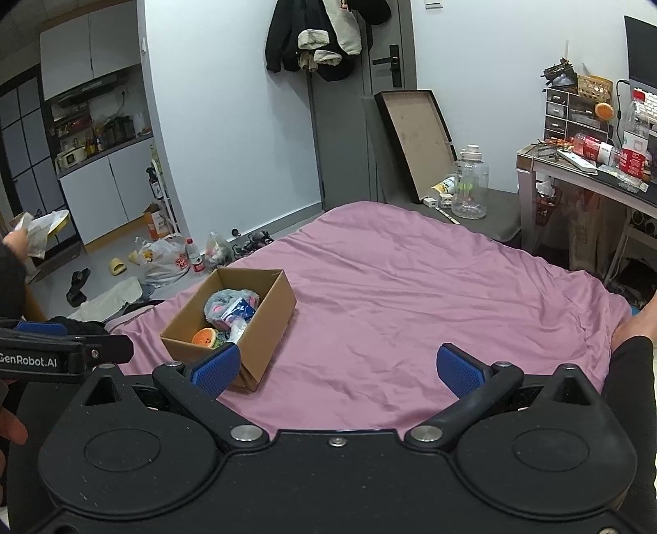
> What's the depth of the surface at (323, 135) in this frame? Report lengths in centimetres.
~175.9 centimetres
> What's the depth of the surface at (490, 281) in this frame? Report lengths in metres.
~0.569 metres
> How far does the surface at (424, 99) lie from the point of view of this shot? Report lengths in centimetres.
~108.1 centimetres
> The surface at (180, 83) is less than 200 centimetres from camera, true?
Yep
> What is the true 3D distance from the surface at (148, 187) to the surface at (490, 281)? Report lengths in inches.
~103.6 inches
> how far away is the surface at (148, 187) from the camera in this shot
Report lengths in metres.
~2.194 metres
